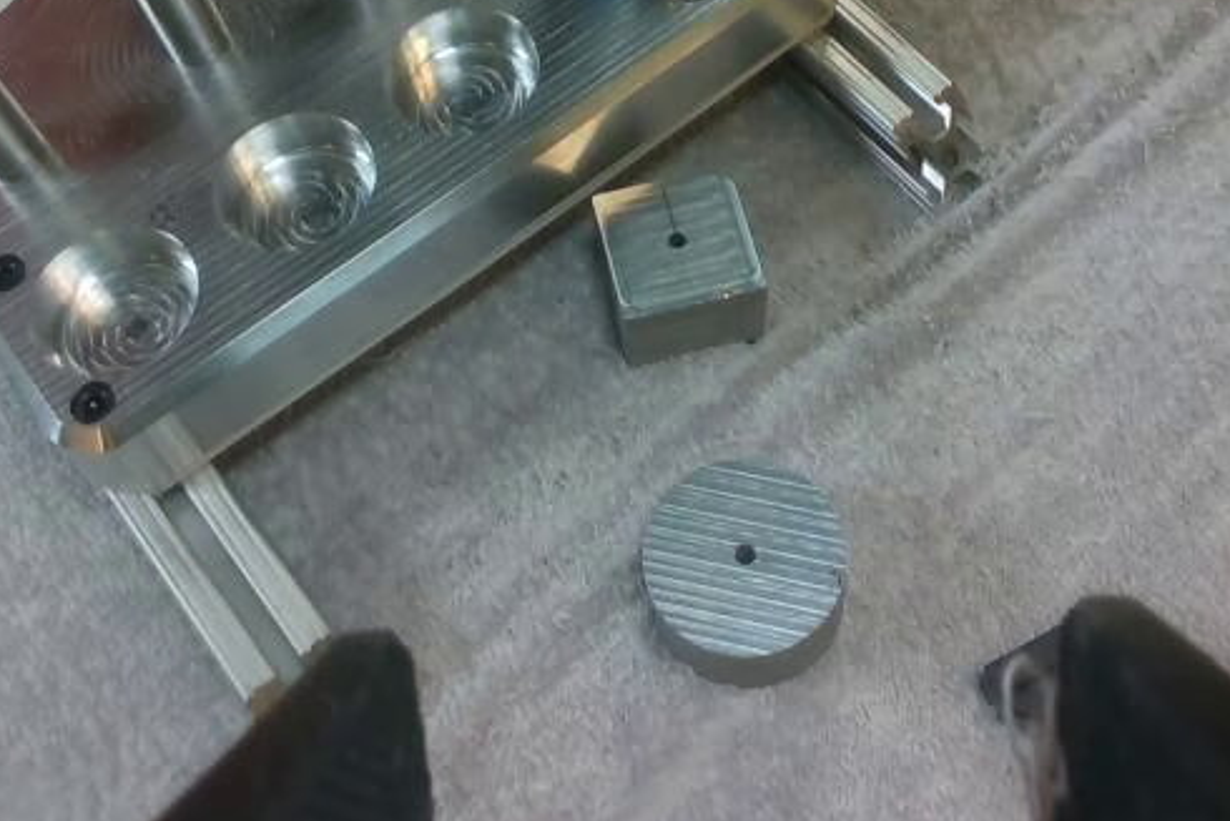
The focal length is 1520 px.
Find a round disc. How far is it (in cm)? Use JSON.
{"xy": [744, 551], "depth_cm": 36.7}
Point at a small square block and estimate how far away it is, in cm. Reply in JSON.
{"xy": [689, 284], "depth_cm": 40.2}
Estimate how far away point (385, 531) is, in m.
0.40
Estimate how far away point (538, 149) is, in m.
0.40
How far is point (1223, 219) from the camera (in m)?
0.44
